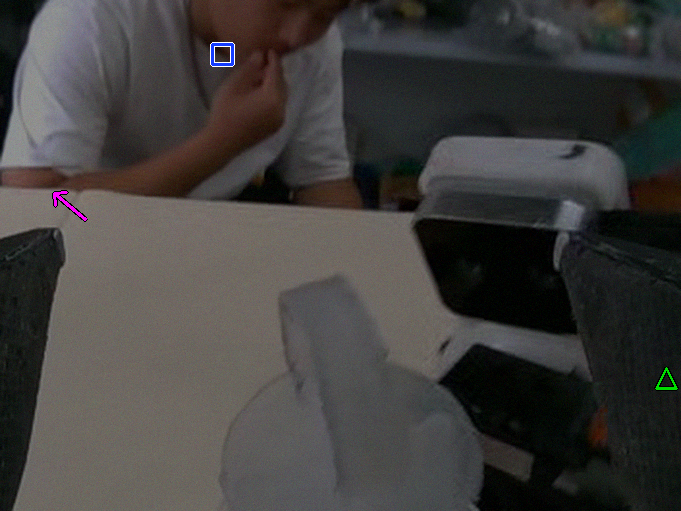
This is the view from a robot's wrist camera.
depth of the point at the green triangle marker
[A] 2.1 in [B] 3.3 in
B
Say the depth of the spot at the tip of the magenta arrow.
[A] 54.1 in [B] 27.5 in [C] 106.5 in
B
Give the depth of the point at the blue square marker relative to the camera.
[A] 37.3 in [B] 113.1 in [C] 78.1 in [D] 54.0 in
A
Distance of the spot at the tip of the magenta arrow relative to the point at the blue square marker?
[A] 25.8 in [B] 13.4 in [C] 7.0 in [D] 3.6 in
B
